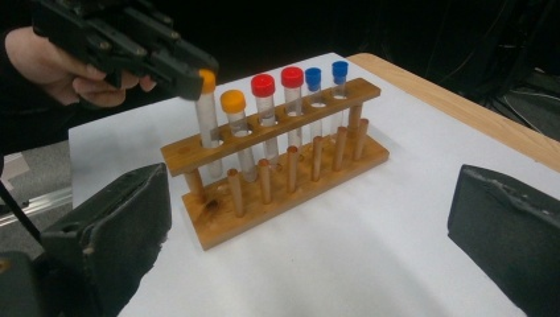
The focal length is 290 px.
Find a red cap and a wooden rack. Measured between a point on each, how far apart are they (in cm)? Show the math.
Red cap: at (263, 89), depth ~ 24.4 cm
Wooden rack: at (312, 173), depth ~ 31.1 cm
Gap in the image plane ~ 9.0 cm
Depth gap = 31.1 - 24.4 = 6.7 cm
Distance = sqrt(gap in the image plane**2 + depth gap**2) = sqrt(9.0**2 + 6.7**2) = 11.2 cm
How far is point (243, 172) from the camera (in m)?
0.313
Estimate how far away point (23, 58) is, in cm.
23.1
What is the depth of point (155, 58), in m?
0.201
